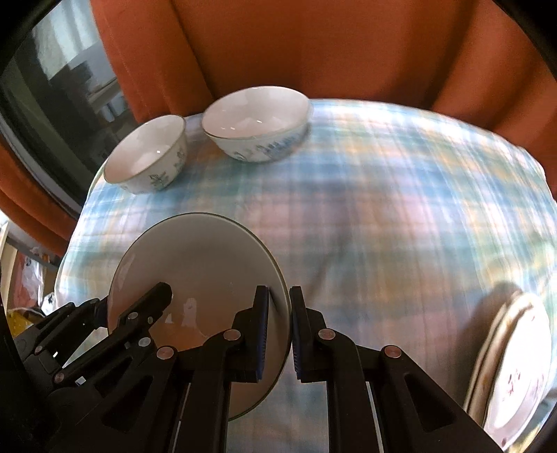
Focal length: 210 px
[INFO] distance between the checked cloth near (x=383, y=209) and the spot at (x=230, y=160) (centimeters): 20
[INFO] the spot at (x=327, y=251) observed depth (centimeters): 20
[INFO] the checked cloth near (x=383, y=209) distance from viewpoint (centimeters): 21
[INFO] the spot at (x=258, y=273) z distance from camera (centimeters): 12
[INFO] how much farther the spot at (x=230, y=160) is than the spot at (x=450, y=322) (centimeters): 11
[INFO] the spot at (x=113, y=268) camera distance (centimeters): 21
[INFO] the spot at (x=397, y=132) ↔ the spot at (x=327, y=251) distance (centimeters): 24
[INFO] the spot at (x=397, y=132) depth estimate (centimeters): 27
